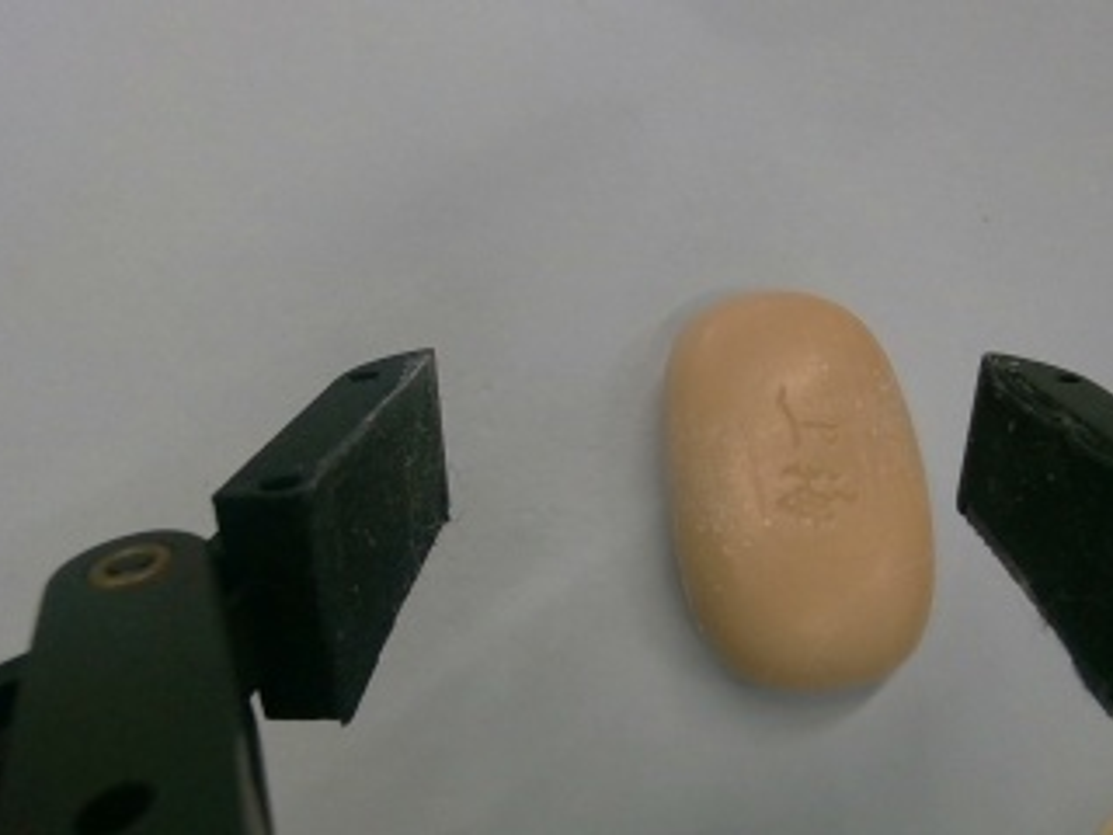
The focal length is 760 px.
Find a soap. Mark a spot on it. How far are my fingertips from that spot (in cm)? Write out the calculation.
Where the fingertips would meet: at (691, 385), depth ≈ 10.8 cm
Soap: at (798, 488), depth ≈ 15.8 cm
Ahead = object depth - fingertip depth = 15.8 - 10.8 = 5.0 cm
Right of the fingertips ≈ 2.5 cm
Down from the fingertips ≈ 1.9 cm
Total distance = √(ahead² + right² + down²) = √(5.0² + 2.5² + 1.9²) = 5.9 cm
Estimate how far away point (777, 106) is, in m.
0.230
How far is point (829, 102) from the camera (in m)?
0.232
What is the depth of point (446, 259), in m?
0.201
